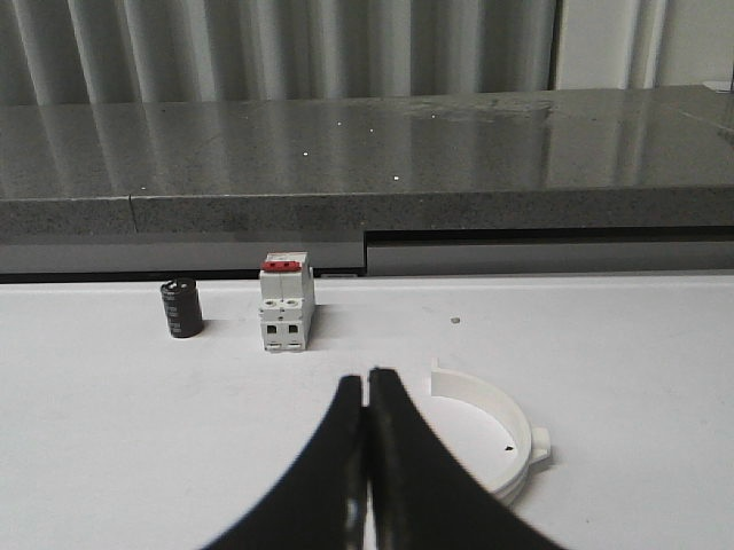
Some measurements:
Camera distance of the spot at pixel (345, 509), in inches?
~2.7 inches
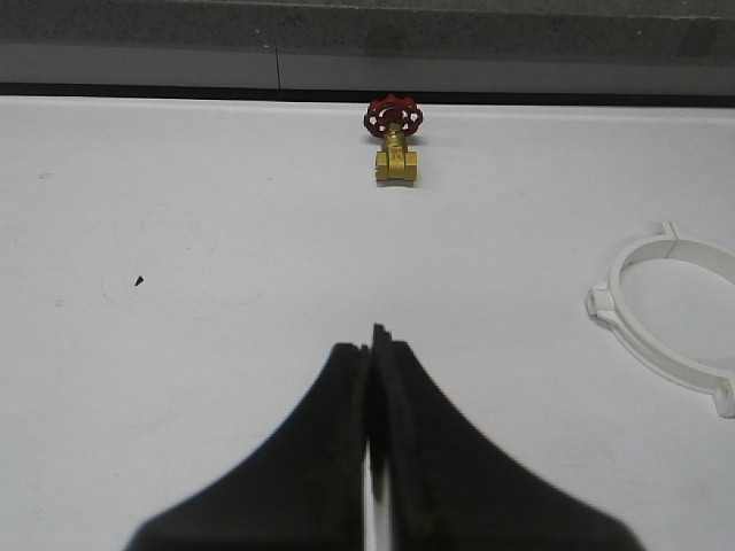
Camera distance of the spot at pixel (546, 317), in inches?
~15.5 inches
